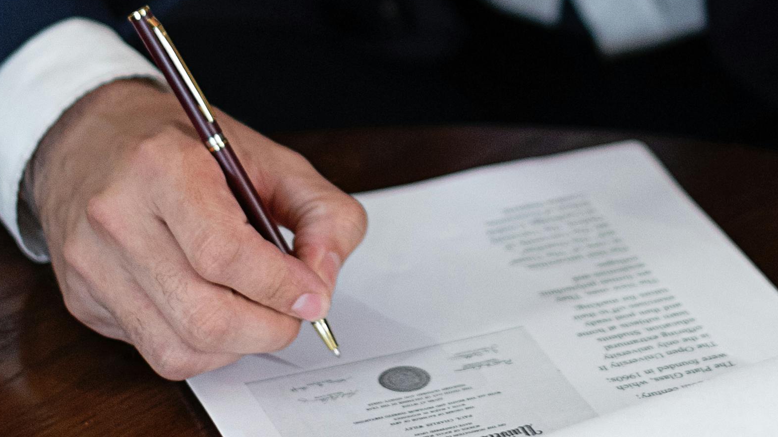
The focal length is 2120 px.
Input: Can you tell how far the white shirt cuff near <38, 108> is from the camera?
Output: The white shirt cuff near <38, 108> sits about 75.4 cm away.
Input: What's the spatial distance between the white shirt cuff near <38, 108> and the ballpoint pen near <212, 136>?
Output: It comes to 10.6 cm.
